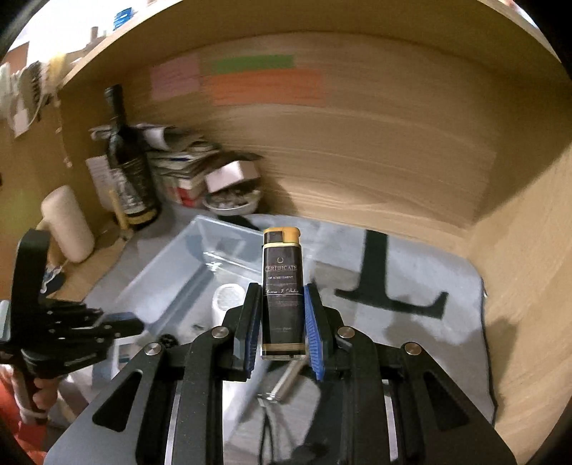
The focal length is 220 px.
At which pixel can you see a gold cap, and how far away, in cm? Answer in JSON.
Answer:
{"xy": [291, 235], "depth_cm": 13.2}

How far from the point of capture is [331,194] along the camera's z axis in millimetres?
395

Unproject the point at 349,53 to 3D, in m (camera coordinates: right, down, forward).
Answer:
(0.103, -0.274, 0.232)

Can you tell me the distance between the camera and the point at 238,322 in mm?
85

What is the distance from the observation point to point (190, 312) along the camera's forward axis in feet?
0.835

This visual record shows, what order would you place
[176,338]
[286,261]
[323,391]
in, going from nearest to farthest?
[286,261]
[323,391]
[176,338]

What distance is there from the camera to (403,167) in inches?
12.37

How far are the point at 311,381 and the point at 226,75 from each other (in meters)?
0.475

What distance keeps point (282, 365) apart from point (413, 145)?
361 mm

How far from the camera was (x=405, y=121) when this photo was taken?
0.267m

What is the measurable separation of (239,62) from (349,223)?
0.365 meters

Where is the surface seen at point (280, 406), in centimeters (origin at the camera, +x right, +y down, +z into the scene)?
(0.0, 16.5, 17.1)

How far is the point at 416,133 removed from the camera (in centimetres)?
27.1

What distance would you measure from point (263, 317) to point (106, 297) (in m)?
0.305

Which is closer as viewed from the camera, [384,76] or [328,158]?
[384,76]

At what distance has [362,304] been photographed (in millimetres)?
263

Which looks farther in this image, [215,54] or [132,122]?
[132,122]

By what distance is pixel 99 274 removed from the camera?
0.303 m

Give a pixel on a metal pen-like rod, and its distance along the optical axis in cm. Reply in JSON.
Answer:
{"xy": [286, 382], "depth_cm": 19.2}
